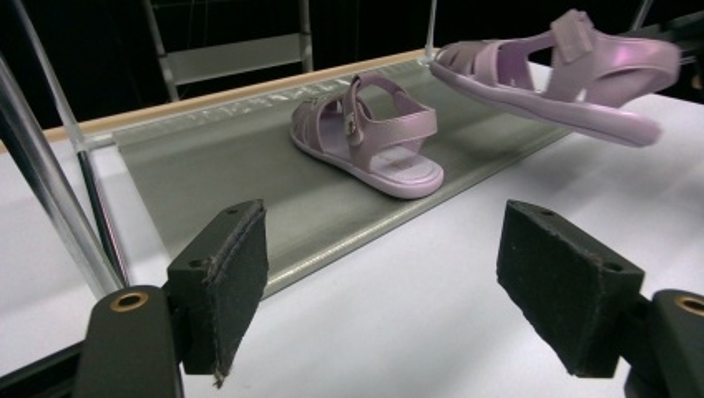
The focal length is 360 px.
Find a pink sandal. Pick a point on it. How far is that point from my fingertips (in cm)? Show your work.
Where the fingertips would meet: pixel (384, 219), depth ≈ 11.2 cm
Pink sandal: pixel (371, 145), depth ≈ 25.9 cm
Ahead = object depth − fingertip depth = 25.9 − 11.2 = 14.7 cm
Right of the fingertips ≈ 0.4 cm
Down from the fingertips ≈ -4.5 cm
Total distance = √(ahead² + right² + down²) = √(14.7² + 0.4² + (-4.5)²) = 15.4 cm
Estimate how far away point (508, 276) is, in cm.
9.9
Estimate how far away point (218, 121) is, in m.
0.385
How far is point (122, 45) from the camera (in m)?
1.320
